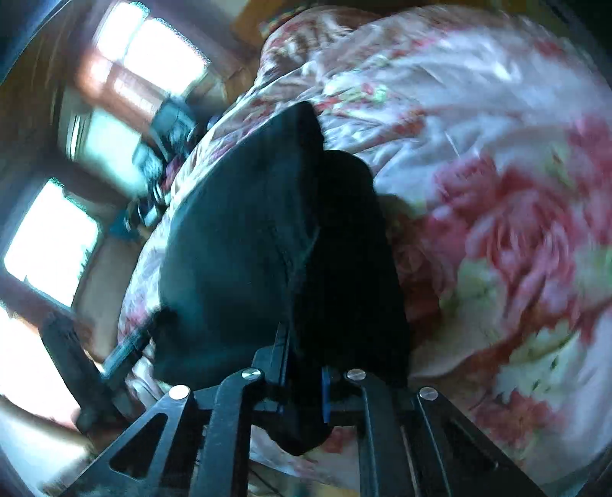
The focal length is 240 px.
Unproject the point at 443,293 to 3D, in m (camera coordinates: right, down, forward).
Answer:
(0.082, 0.015, 0.120)

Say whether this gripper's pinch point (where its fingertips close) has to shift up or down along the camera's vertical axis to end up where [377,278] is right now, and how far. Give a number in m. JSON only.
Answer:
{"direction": "up", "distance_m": 0.030}

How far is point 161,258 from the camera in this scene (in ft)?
1.464

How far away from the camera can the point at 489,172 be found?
0.119m

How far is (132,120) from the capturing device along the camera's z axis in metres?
1.573

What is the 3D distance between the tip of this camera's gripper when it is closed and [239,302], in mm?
46

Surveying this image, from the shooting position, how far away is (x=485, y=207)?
117 mm

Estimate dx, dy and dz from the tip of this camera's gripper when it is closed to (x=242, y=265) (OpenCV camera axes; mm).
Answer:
(-39, -38, 13)

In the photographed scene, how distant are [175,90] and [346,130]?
2.228 meters

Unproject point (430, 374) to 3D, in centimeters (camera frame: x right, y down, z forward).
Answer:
(7.3, 6.2, 11.2)

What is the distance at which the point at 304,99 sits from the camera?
1.573 ft

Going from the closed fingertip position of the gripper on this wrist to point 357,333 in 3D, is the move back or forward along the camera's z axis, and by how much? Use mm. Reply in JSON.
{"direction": "back", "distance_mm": 21}

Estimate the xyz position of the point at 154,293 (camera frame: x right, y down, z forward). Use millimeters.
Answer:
(-300, 53, 401)

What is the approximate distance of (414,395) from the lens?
2.67 inches

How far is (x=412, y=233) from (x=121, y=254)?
374.6cm

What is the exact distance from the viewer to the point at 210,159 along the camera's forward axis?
1.833 ft

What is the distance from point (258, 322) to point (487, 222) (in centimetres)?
15.7

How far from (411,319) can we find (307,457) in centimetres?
13.3

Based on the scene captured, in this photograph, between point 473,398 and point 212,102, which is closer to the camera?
point 473,398

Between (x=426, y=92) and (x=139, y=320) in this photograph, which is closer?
(x=426, y=92)

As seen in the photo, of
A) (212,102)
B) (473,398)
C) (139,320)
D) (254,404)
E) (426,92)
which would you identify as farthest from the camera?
(212,102)

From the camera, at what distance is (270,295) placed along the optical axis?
12.9cm

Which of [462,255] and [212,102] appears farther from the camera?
[212,102]

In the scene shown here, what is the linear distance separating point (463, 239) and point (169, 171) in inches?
84.46

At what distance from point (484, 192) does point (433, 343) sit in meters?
0.107

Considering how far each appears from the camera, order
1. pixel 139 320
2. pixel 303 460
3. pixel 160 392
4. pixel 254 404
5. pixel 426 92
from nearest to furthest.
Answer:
pixel 254 404 → pixel 303 460 → pixel 426 92 → pixel 160 392 → pixel 139 320

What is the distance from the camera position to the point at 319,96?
396 mm
